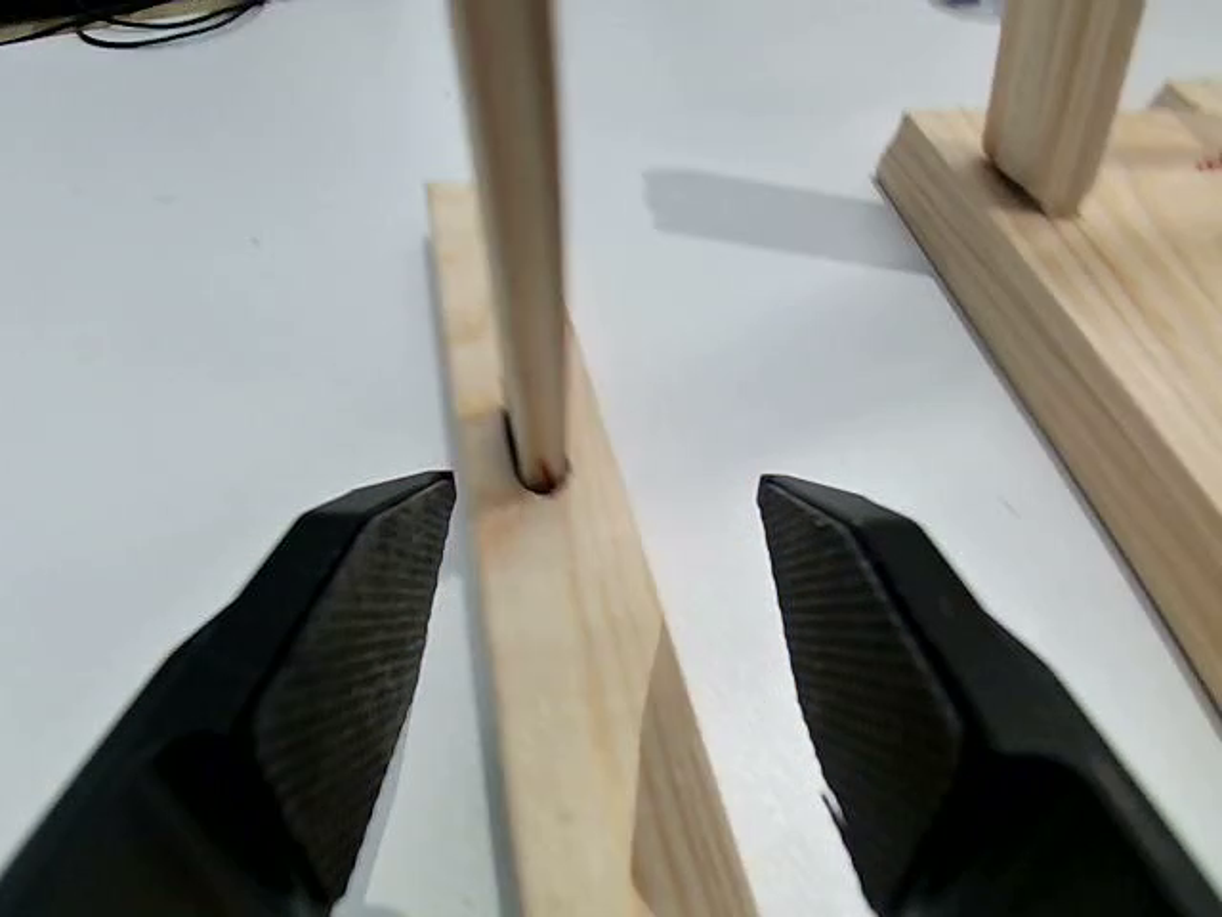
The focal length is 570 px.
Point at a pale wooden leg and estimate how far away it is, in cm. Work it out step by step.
Pixel: (1066, 48)
Endpoints: (994, 82), (1116, 112)
Apparent span = sqrt((1116 - 994)^2 + (112 - 82)^2) = 126 px
True span: about 3.5 cm
Depth = focal length * true span / apparent span = 570 * 3.5 / 126 = 15.8 cm
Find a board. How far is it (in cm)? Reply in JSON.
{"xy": [613, 801], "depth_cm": 9.4}
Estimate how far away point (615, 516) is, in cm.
12.4
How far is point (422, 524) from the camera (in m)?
0.087
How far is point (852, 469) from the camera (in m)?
0.157
